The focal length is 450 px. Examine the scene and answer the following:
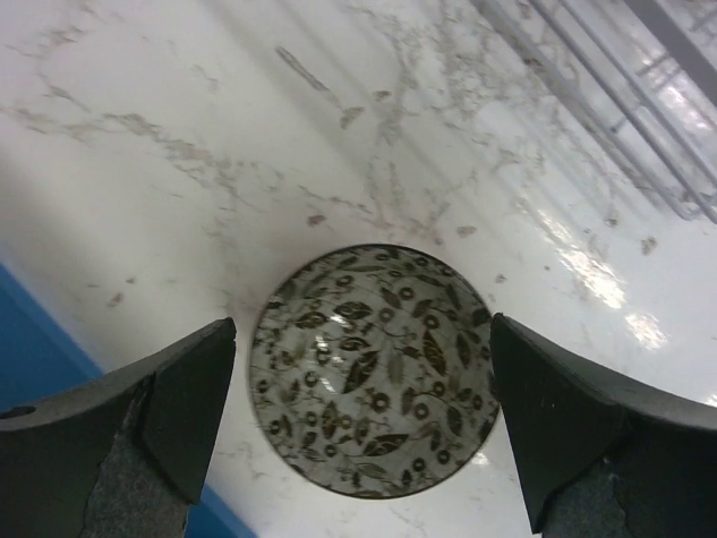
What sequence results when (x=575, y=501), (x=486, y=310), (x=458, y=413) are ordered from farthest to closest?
(x=458, y=413) > (x=486, y=310) > (x=575, y=501)

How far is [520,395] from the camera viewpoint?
0.119 m

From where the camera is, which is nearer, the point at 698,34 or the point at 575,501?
the point at 575,501

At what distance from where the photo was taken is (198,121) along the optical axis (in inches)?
10.05

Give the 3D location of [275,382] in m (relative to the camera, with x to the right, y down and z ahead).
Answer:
(-0.040, 0.055, 0.217)

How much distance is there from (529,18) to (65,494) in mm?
285

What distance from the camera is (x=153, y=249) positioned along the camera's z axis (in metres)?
0.260

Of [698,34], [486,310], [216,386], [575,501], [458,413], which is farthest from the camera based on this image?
[698,34]

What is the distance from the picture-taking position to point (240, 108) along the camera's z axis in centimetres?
25.4

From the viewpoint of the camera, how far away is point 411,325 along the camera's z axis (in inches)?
9.56

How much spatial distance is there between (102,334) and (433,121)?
229 millimetres

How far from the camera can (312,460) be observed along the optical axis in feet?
0.688

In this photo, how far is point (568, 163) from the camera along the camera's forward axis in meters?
0.247

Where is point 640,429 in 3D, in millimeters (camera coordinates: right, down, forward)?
(43, 25, 66)

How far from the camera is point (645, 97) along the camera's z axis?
24.4cm

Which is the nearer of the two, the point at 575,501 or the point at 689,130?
the point at 575,501

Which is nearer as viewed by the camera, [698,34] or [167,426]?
[167,426]

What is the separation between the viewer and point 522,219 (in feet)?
0.820

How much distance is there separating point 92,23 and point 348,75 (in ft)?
0.493

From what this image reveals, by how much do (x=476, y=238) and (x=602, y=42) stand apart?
12.9 centimetres

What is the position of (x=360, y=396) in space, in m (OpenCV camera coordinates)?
(0.001, 0.071, 0.245)

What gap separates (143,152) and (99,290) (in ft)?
0.279

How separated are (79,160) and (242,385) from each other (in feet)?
0.532
